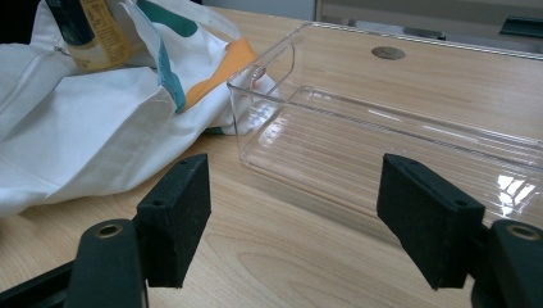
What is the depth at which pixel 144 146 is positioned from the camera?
0.22 m

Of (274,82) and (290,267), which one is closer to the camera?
(290,267)

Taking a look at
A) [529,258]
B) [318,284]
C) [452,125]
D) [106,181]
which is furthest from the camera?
[452,125]

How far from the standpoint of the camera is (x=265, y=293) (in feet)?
0.55

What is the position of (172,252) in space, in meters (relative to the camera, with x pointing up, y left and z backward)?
(-0.025, 0.025, -0.070)

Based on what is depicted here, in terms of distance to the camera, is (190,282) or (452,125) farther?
(452,125)

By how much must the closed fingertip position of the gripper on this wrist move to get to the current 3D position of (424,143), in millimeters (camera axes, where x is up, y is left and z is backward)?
(12, -74, -37)

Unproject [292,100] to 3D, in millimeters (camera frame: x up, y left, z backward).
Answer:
(62, -25, -326)

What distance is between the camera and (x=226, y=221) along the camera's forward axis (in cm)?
20.6

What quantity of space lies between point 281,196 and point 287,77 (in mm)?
139

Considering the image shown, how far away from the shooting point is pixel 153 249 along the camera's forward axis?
0.07 metres

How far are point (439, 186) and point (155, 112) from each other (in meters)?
0.19

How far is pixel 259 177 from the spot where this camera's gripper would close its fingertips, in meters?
0.13

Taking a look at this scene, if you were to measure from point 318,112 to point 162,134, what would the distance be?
0.421ft

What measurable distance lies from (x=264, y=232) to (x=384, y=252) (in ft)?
0.27

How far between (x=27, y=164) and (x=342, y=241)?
0.932ft

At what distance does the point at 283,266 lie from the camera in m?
0.18

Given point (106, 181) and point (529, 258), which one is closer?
point (529, 258)

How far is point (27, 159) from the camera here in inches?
10.15

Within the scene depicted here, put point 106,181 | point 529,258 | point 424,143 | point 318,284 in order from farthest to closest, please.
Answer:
1. point 106,181
2. point 318,284
3. point 424,143
4. point 529,258

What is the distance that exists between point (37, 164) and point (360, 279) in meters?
0.29

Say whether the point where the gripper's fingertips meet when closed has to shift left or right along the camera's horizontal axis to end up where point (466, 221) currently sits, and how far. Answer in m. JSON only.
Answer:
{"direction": "right", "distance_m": 0.038}

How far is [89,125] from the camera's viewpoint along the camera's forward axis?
0.855 ft

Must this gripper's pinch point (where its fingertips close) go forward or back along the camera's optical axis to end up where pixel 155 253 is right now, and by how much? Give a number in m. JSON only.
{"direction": "back", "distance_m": 0.043}

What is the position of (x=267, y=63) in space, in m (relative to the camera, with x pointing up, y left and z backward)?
(0.078, 0.003, -0.242)

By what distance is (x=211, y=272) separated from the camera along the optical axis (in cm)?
17.8

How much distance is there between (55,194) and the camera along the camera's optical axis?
198 millimetres
